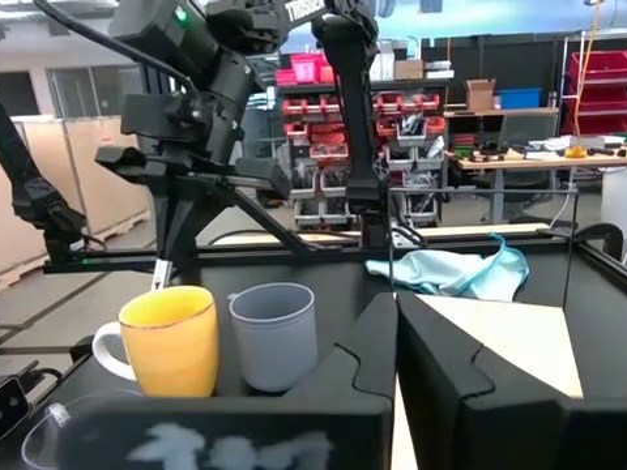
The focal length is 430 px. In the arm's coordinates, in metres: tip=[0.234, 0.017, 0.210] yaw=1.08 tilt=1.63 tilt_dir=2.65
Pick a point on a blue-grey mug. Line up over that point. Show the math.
Blue-grey mug: at (274, 334)
Where the gripper would land: below the picture
Error right in the picture ≈ -0.092 m
Error up in the picture ≈ 0.253 m
Picture right, in the arm's axes = (cos(yaw), sin(yaw)) = (cos(1.08), sin(1.08)) = (0.471, 0.882)
Picture up, in the arm's axes = (-sin(yaw), cos(yaw)) = (-0.882, 0.471)
Move = error right × picture right + error up × picture up = -0.092 × (0.471, 0.882) + 0.253 × (-0.882, 0.471) = (-0.266, 0.038) m
Goal = tip + move = (0.234, 0.017) + (-0.266, 0.038) = (-0.032, 0.055) m
Length of the move = √((-0.266)² + 0.038²) = 0.269 m
Lined up to begin with (within 0.02 m)? 0.269 ≥ 0.02, so no
